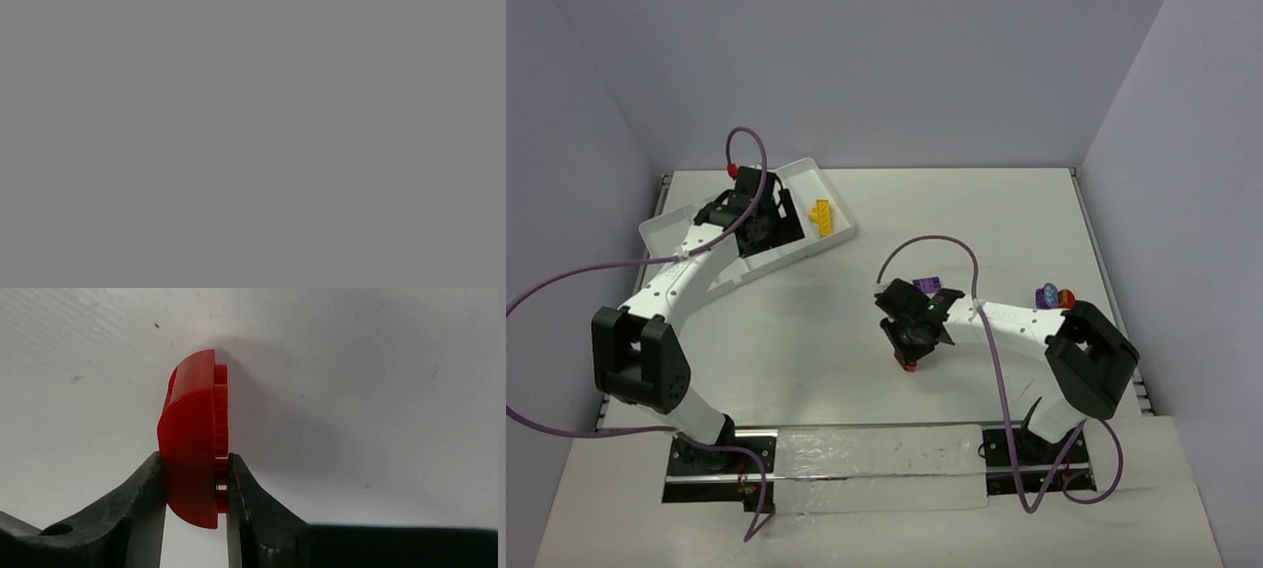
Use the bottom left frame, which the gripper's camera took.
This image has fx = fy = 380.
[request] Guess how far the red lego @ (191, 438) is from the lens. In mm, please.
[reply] 130
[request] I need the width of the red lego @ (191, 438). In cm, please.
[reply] 2.5
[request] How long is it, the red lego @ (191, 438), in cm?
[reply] 6.9
